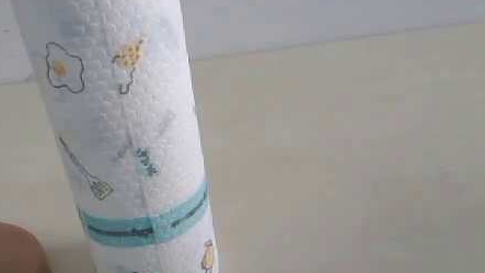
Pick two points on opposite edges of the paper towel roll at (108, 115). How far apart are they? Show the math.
True span: about 7.4 cm
Edge pixels: (55, 130), (192, 93)
Span in pixels = sqrt((192 - 55)^2 + (130 - 93)^2) = 142 px
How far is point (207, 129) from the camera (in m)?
0.540
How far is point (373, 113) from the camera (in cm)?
52.0
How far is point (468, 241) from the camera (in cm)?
36.5
